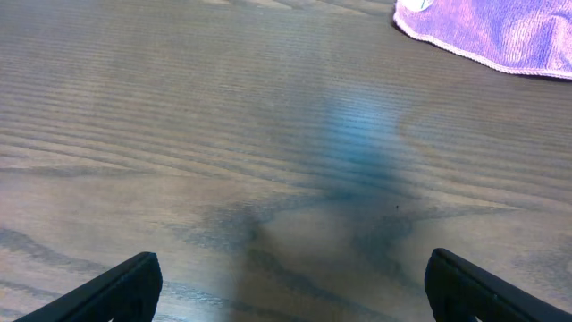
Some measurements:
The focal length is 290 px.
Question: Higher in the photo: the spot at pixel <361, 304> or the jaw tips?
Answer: The jaw tips are higher in the photo.

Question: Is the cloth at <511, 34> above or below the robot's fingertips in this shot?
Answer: In the shot, the cloth at <511, 34> is above the robot's fingertips.

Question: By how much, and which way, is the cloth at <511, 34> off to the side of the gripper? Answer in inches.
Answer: About 8 inches to the right, I think.

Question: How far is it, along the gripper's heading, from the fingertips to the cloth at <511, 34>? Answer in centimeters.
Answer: Around 20 centimeters forward.

